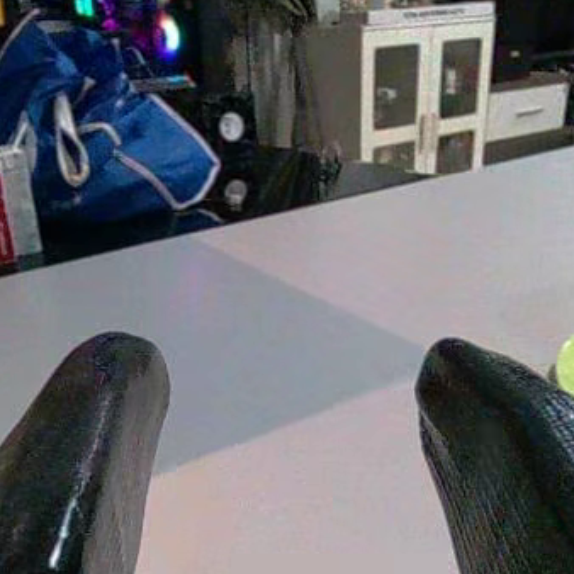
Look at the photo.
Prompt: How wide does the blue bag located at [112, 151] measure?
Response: About 253mm, judging by the image.

